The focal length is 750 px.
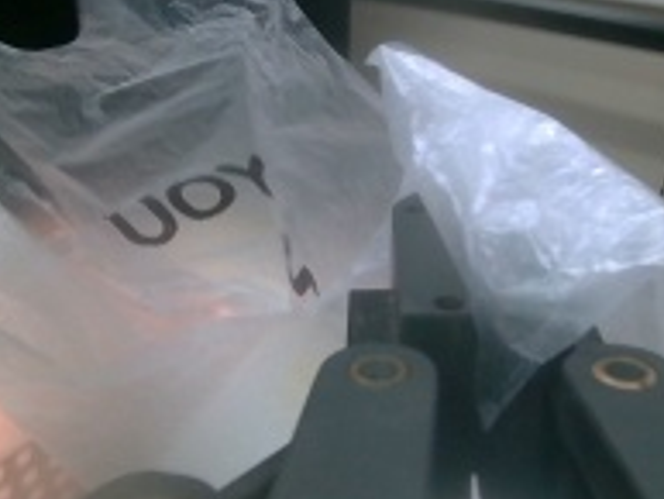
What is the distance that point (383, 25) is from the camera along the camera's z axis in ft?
5.57

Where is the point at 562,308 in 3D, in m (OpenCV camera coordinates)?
(0.026, 0.007, 0.084)

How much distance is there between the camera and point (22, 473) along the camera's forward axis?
414 millimetres

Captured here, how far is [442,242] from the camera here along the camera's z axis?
0.324ft

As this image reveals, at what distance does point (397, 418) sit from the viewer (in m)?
0.07

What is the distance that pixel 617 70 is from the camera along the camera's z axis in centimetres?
141.0

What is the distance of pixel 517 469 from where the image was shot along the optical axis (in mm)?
80

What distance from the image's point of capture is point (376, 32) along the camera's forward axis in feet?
5.64

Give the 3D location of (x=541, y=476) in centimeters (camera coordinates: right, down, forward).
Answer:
(2.2, 2.4, 7.9)

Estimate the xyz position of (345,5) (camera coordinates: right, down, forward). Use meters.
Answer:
(0.028, -0.469, 1.411)

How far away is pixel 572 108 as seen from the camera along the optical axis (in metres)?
1.51

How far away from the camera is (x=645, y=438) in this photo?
2.40 inches
